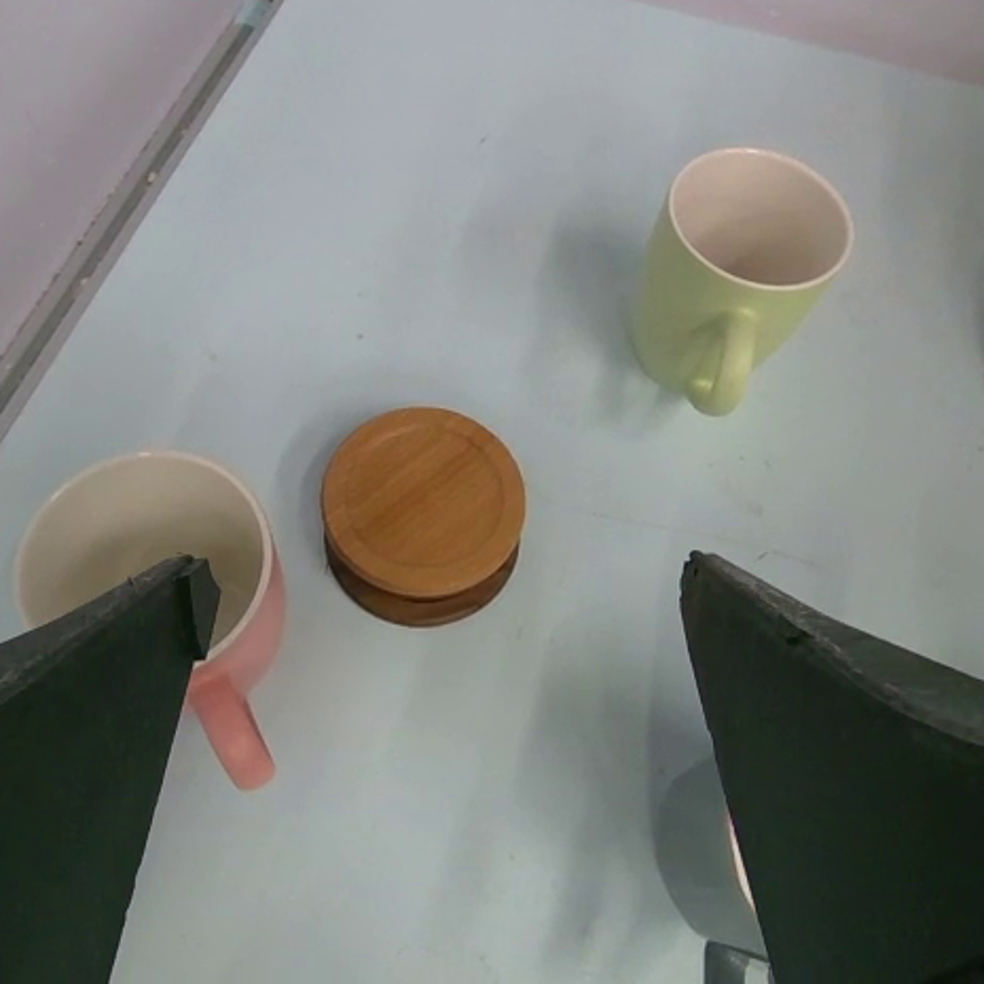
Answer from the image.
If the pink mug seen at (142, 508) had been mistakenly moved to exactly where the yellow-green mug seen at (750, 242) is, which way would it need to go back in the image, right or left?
Left.
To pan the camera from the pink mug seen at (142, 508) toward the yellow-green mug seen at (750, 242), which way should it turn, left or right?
Right.
